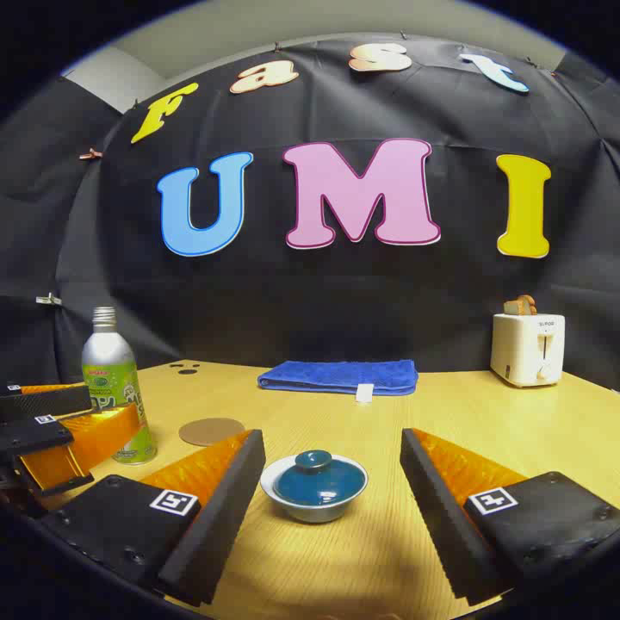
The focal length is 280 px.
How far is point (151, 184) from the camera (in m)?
0.681
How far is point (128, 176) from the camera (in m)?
0.681
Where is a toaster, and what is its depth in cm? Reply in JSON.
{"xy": [527, 349], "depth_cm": 45.8}
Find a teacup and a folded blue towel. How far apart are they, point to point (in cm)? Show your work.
Teacup: pixel (313, 488), depth ≈ 15.3 cm
Folded blue towel: pixel (340, 377), depth ≈ 63.3 cm
Difference across the image ≈ 4.3 cm
Depth difference = 63.3 − 15.3 = 48.0 cm
Straight-line distance = √(difference across the image² + depth difference²) = √(4.3² + 48.0²) = 48.2 cm
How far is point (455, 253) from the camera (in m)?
0.623
